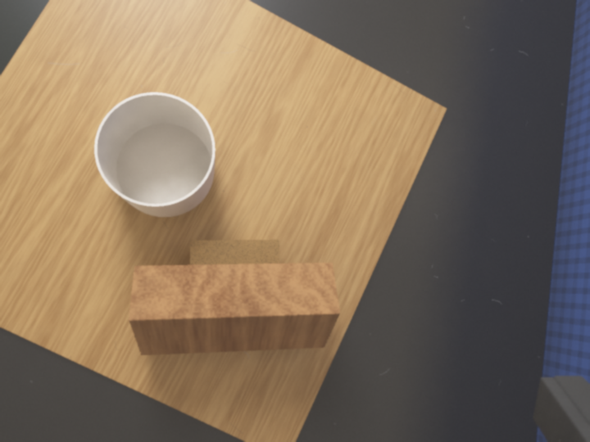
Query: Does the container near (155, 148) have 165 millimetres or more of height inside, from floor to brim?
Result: nope
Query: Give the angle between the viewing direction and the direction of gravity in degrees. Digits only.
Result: 11
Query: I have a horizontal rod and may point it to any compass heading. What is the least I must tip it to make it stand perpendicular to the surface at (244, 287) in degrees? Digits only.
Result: 62
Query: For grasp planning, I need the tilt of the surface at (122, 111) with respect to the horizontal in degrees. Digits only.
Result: 90
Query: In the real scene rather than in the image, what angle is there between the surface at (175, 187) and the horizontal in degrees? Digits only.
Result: 0
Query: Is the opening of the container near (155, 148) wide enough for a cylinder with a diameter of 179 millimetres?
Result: nope
